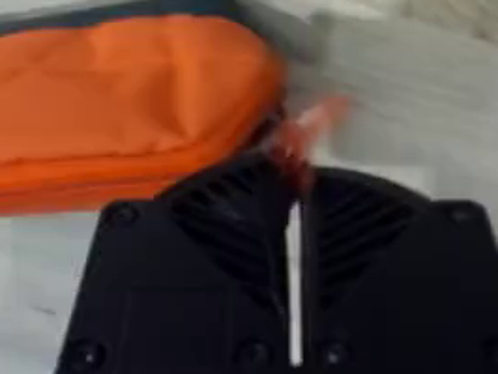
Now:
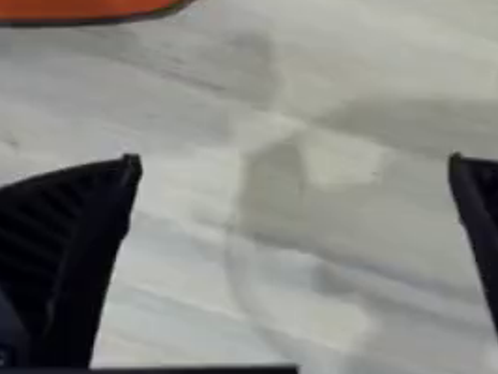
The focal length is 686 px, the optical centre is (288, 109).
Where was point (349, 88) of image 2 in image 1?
hidden
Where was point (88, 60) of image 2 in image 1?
hidden
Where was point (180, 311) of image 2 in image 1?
out of view
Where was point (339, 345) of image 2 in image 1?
out of view
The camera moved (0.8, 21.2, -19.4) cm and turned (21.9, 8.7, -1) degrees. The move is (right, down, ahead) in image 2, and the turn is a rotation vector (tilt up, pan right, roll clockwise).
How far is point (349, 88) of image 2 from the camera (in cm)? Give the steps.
Match in image 1: hidden, so can't triangulate
Depth ≈ 47.6 cm
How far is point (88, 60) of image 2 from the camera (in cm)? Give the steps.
Match in image 1: hidden, so can't triangulate
Depth ≈ 47.7 cm
